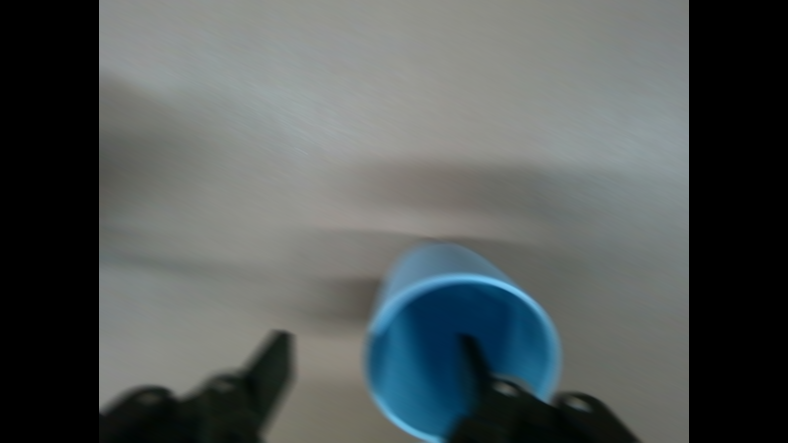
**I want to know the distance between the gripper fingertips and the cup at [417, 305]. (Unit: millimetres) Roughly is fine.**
92 mm

